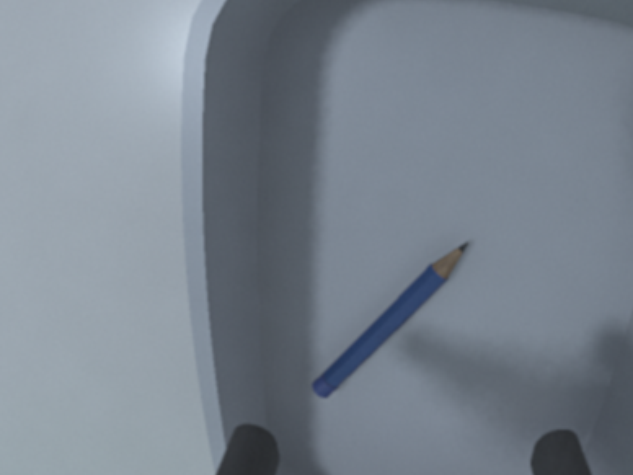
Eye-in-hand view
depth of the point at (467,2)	6 inches
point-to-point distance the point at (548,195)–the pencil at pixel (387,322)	3 inches
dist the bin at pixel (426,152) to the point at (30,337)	10 inches
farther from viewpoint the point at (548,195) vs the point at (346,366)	the point at (346,366)
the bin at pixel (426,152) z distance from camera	7 inches
